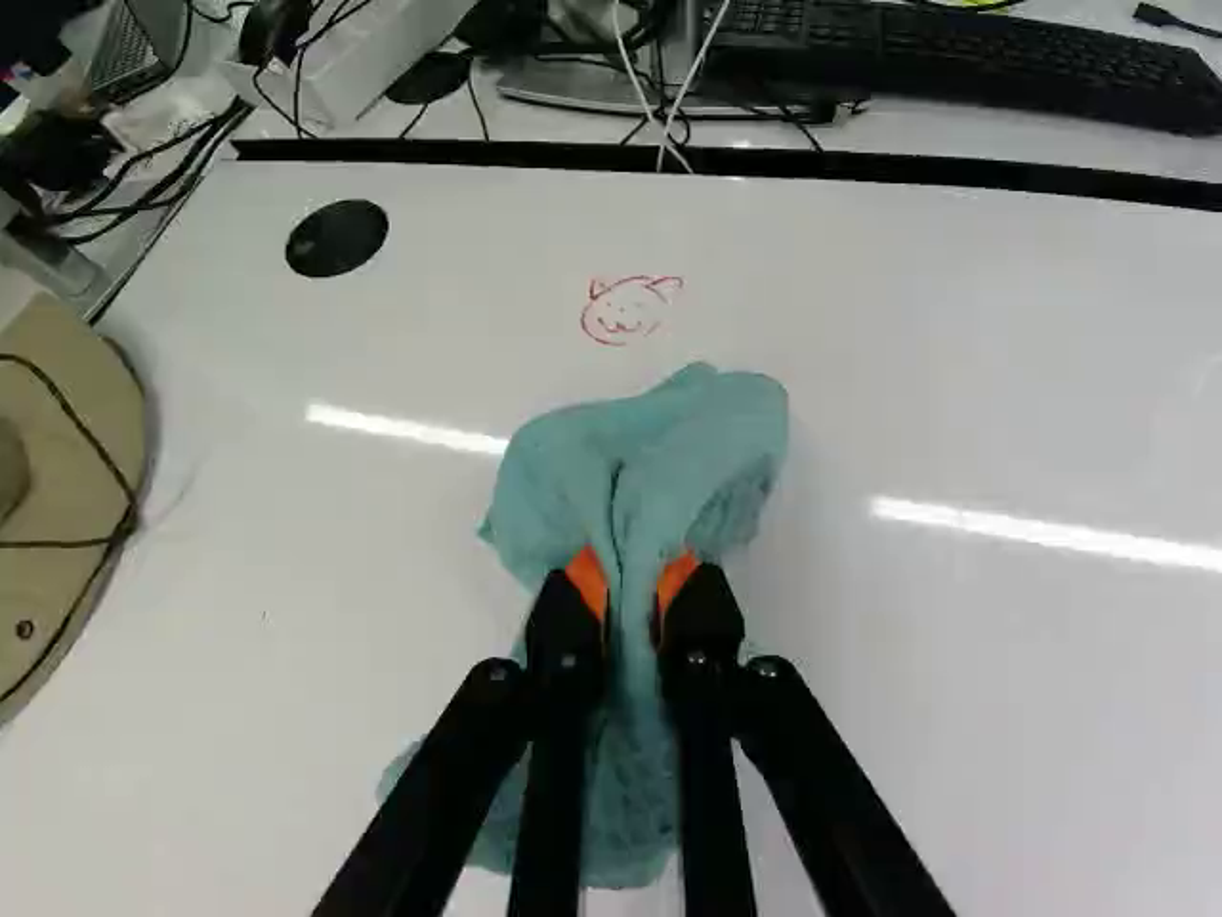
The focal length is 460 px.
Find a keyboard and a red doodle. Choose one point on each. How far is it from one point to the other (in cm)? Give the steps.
Keyboard: pixel (993, 62), depth ≈ 35.7 cm
Red doodle: pixel (629, 312), depth ≈ 33.0 cm
Gap in the image plane ≈ 37.0 cm
Depth gap = 35.7 - 33.0 = 2.7 cm
Distance = sqrt(gap in the image plane^2 + depth gap^2) = sqrt(37.0^2 + 2.7^2) = 37.1 cm
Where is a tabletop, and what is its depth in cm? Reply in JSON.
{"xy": [993, 459], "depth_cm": 26.6}
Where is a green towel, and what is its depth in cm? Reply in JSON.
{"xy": [659, 459], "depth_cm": 15.0}
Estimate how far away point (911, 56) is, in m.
0.363
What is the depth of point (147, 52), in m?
0.602
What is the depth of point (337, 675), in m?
0.249
